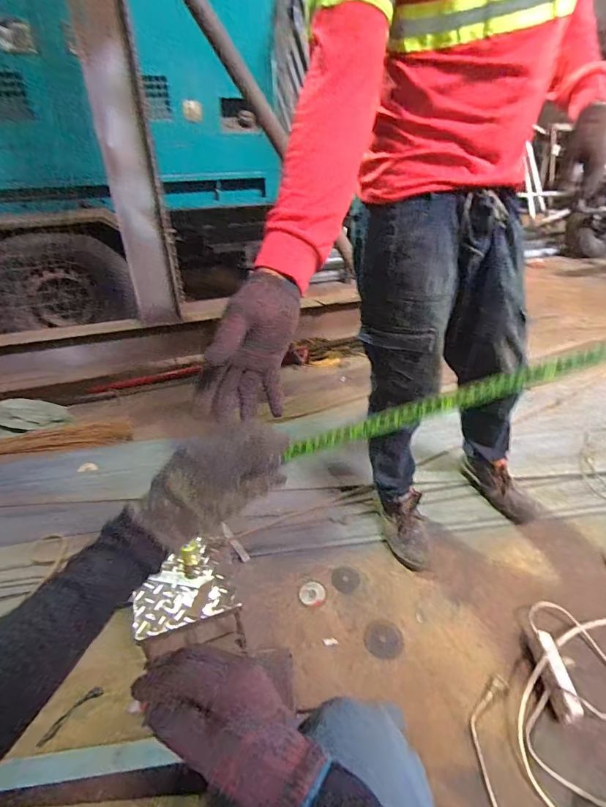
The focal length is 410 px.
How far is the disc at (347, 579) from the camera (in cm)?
112.1
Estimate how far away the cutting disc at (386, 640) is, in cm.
98.3
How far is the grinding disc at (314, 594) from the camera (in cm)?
108.1
